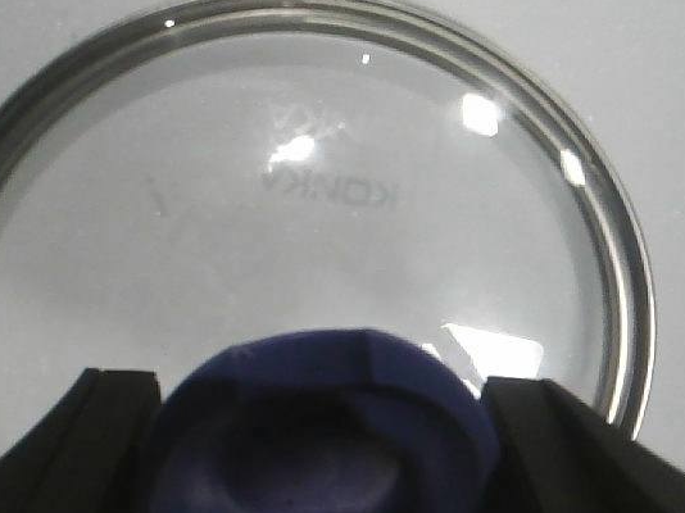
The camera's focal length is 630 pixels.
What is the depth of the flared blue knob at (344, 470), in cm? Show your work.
Physical size ~ 5.2 cm
Edges: (143, 470), (493, 470)
Apparent size = 493 - 143 = 350 px
Depth = focal length * physical size / apparent size = 630 * 5.2 / 350 = 9.4 cm
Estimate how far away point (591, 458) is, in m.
0.088
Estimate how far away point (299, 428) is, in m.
0.093
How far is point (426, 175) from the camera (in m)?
0.155
